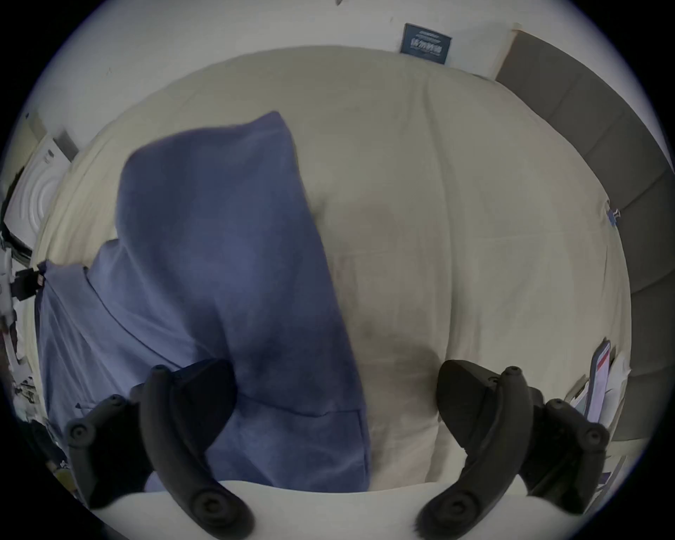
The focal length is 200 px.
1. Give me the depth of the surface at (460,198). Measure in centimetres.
~11.2 centimetres
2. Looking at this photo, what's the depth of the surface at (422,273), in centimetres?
~9.7 centimetres
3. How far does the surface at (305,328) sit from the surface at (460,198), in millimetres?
~124 millimetres
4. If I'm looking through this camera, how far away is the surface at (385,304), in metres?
~0.093 metres
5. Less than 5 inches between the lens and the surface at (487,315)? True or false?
true
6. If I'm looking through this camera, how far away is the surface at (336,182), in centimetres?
~11.4 centimetres
